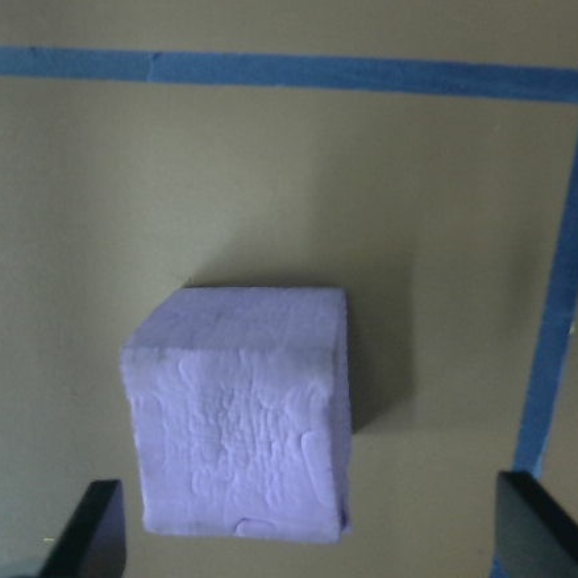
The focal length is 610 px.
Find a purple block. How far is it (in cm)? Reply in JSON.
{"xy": [238, 414], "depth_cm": 18.3}
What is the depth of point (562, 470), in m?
0.24
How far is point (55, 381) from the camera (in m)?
0.28
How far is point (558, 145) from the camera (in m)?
0.21
